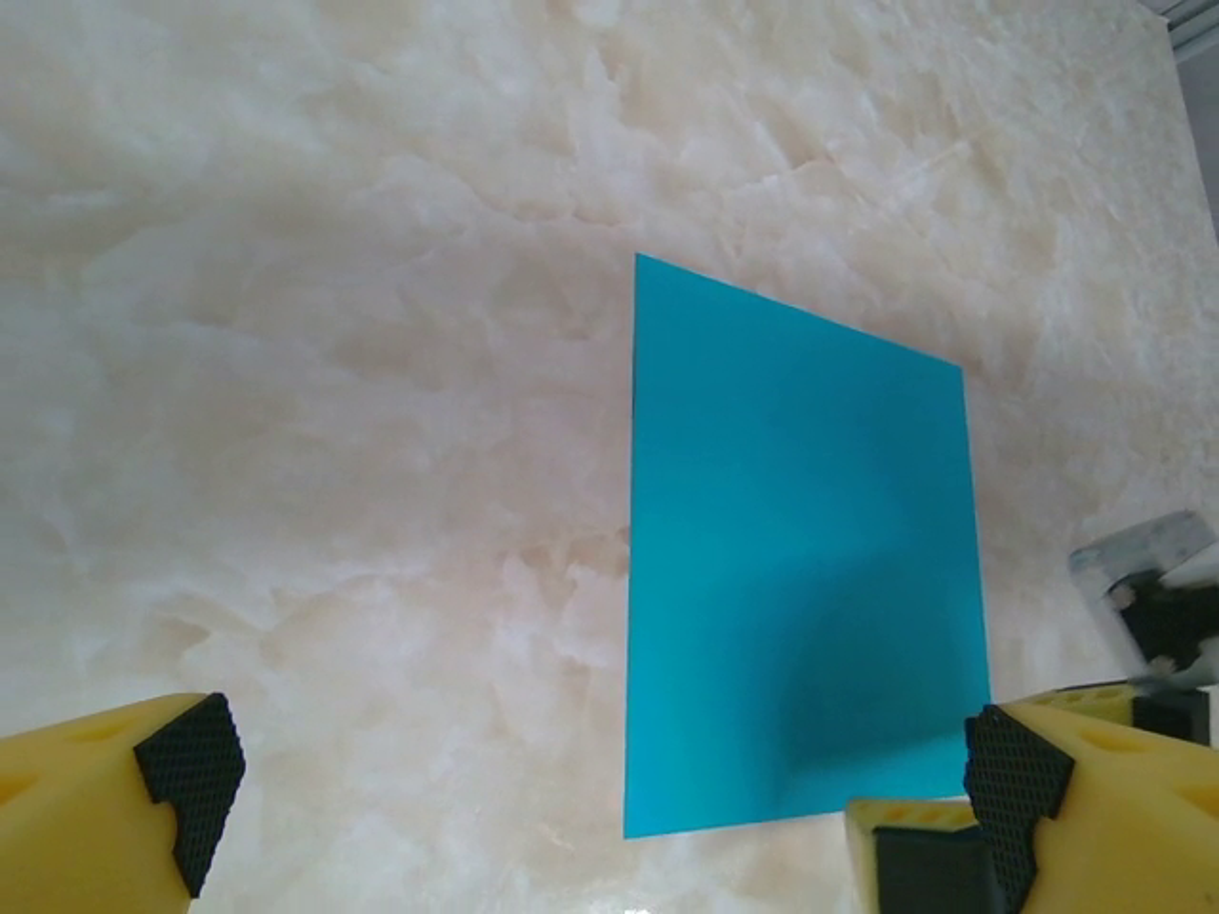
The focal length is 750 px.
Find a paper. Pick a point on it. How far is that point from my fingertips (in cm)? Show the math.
Where the fingertips would meet: pixel (603, 736), depth: about 9.4 cm
Paper: pixel (806, 646), depth: about 28.0 cm
Forward = object depth - fingertip depth = 28.0 - 9.4 = 18.6 cm
Right of the fingertips: about 7.8 cm
Down from the fingertips: about 3.4 cm
Total distance = sqrt(forward^2 + right^2 + down^2) = sqrt(18.6^2 + 7.8^2 + 3.4^2) = 20.5 cm
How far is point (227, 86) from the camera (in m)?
0.205
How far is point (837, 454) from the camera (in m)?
0.309
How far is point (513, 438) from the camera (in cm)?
23.1
